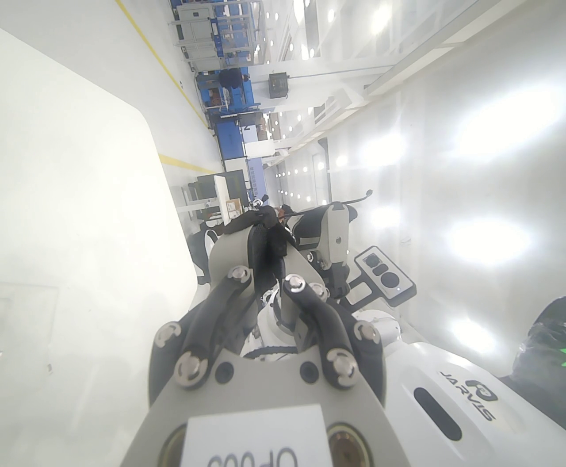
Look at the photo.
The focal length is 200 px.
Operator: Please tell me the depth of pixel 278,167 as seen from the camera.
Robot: Approx. 282.9 inches.
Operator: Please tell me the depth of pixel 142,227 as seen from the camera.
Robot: Approx. 18.3 inches.
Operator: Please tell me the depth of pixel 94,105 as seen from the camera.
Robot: Approx. 15.2 inches.
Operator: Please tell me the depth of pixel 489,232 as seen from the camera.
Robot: Approx. 128.1 inches.
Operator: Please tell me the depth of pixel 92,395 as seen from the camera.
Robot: Approx. 10.4 inches.
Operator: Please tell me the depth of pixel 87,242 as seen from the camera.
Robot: Approx. 12.2 inches.
